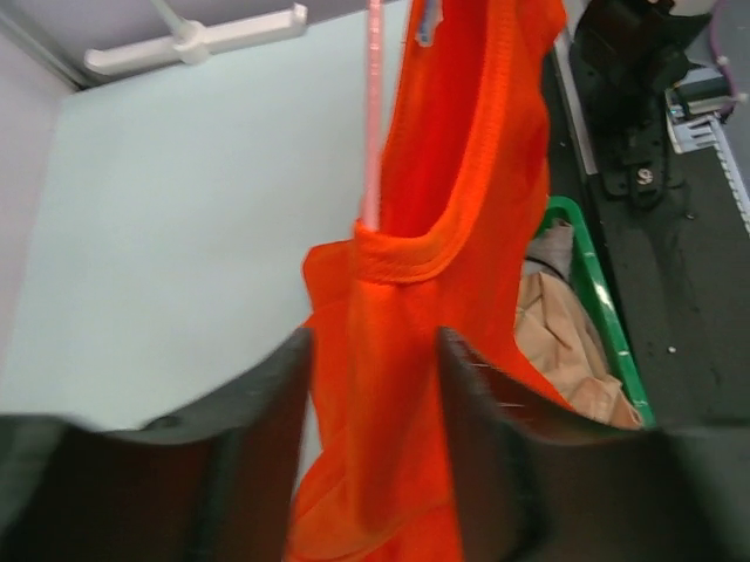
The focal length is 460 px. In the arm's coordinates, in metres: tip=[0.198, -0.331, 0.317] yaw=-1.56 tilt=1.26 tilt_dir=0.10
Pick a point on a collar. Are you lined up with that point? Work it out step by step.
Collar: pixel (404, 264)
Where the gripper would land if lowered straight down: (373, 338)
Error right in the image ≈ 0.014 m
Error up in the image ≈ 0.018 m
Image right, in the arm's axes = (cos(yaw), sin(yaw)) = (cos(-1.56), sin(-1.56)) = (0.011, -1.000)
Image up, in the arm's axes = (-sin(yaw), cos(yaw)) = (1.000, 0.011)
Move = error right × image right + error up × image up = 0.014 × (0.011, -1.000) + 0.018 × (1.000, 0.011) = (0.018, -0.014) m
New position = tip + move = (0.198, -0.331) + (0.018, -0.014) = (0.216, -0.345) m
Length of the move = √(0.018² + (-0.014)²) = 0.023 m
Lined up (within 0.02 m)? 0.023 ≥ 0.02, so no
